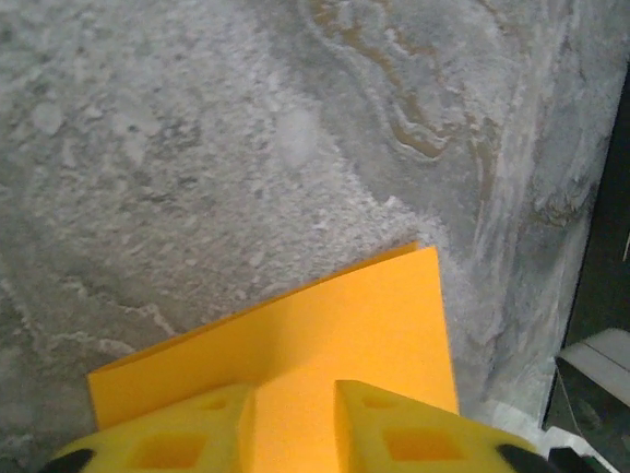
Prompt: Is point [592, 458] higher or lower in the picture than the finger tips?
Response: In the picture, point [592, 458] appears lower than the finger tips.

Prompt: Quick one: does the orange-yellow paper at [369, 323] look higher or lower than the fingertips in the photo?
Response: The orange-yellow paper at [369, 323] is higher in the photo.

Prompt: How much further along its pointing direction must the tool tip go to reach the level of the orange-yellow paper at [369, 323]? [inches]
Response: The orange-yellow paper at [369, 323] is 1.1 in ahead.

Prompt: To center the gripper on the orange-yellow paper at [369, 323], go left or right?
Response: Right, I think.

